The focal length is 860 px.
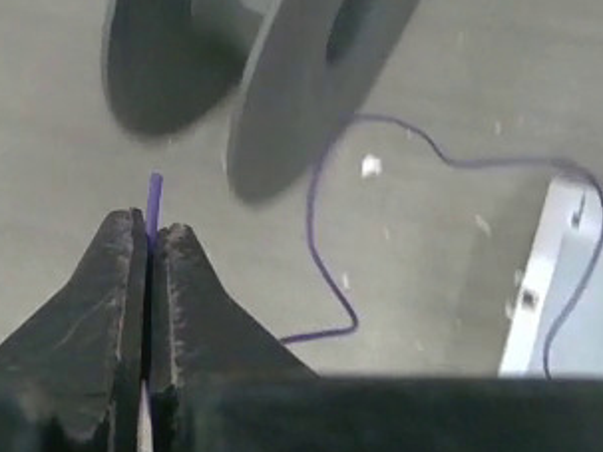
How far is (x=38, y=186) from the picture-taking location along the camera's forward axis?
51.8 cm

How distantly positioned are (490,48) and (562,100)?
0.04m

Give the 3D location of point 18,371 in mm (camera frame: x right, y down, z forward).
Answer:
(-27, 14, 80)

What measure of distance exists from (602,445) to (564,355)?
0.42 m

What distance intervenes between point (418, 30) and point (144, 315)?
0.40m

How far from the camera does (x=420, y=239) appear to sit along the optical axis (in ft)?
1.54

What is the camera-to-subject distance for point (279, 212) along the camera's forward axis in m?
0.49

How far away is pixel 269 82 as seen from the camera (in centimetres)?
31.2

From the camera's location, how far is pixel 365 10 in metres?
0.39

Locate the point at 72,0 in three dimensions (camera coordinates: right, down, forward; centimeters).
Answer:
(-14.3, -14.1, 51.7)

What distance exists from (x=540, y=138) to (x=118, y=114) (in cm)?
22.3

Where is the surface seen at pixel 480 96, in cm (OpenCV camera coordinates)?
(9.2, -6.9, 46.6)

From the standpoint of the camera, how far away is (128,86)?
0.35 meters

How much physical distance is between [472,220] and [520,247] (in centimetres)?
2.7

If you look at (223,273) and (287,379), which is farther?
(223,273)

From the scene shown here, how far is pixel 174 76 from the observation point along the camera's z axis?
385mm

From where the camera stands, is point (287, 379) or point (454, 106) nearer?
point (287, 379)

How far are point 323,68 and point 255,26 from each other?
35 mm

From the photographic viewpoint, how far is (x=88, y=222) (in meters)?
0.51

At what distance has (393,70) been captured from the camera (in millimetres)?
476
